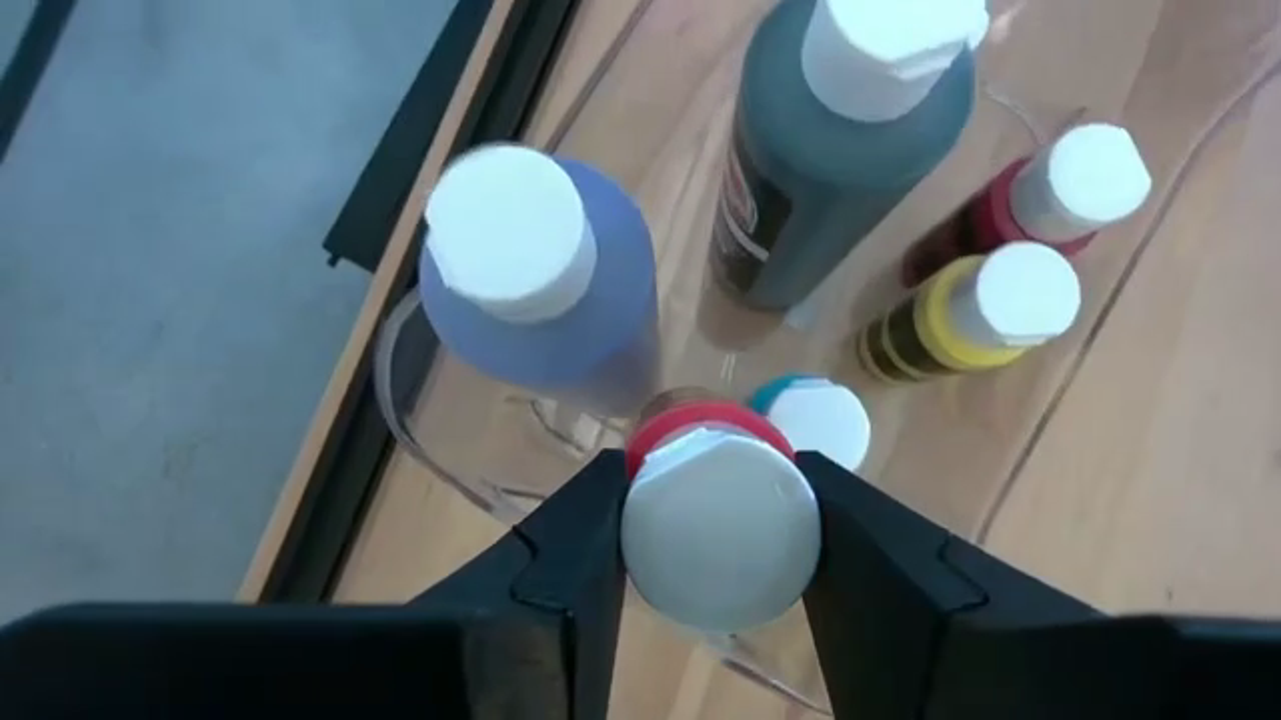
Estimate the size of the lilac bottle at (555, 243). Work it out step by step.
True span ≈ 4.7 cm
Opposite edges: (516, 382), (579, 163)
Span in pixels = √((579 − 516)² + (382 − 163)²) = 228 px
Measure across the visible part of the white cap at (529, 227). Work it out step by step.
True span ≈ 2.6 cm
Opposite edges: (434, 260), (582, 210)
Span in pixels = √((582 − 434)² + (260 − 210)²) = 156 px
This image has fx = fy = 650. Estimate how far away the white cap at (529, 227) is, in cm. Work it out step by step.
Distance = focal length × true span / span in pixels = 650 × 2.6 / 156 = 10.8 cm
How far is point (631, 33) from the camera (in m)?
0.29
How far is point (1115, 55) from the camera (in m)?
0.28
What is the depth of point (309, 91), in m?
1.19
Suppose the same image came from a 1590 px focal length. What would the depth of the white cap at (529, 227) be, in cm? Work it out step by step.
Distance = focal length × true span / span in pixels = 1590 × 2.6 / 156 = 26.5 cm
